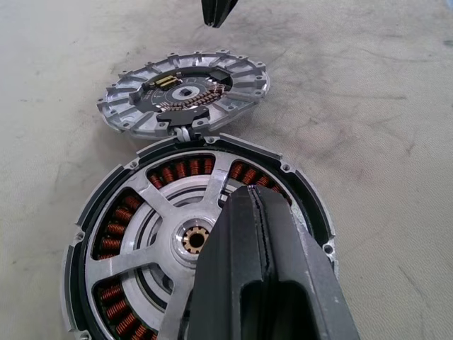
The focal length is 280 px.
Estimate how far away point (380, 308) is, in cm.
10.2
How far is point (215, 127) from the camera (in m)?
0.133
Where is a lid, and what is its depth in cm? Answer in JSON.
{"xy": [181, 95], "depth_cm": 15.4}
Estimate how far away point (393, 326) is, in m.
0.099
